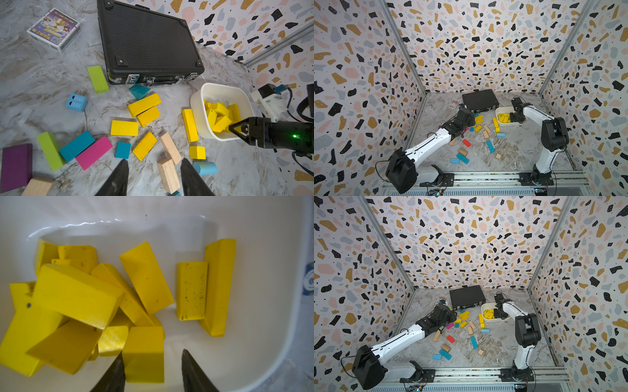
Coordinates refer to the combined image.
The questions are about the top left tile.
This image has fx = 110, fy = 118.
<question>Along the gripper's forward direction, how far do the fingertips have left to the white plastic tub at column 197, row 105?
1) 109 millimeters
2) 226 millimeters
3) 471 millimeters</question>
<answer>2) 226 millimeters</answer>
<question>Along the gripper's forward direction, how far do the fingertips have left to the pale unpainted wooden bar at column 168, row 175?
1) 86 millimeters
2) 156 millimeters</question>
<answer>1) 86 millimeters</answer>
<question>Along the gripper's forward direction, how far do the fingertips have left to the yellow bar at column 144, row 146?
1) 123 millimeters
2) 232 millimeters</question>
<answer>1) 123 millimeters</answer>
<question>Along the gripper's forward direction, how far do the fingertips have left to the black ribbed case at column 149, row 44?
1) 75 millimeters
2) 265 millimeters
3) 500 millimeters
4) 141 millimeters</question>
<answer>2) 265 millimeters</answer>
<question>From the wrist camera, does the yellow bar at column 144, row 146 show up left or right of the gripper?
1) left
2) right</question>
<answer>1) left</answer>
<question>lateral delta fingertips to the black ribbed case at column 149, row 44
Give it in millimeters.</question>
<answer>14 millimeters to the left</answer>
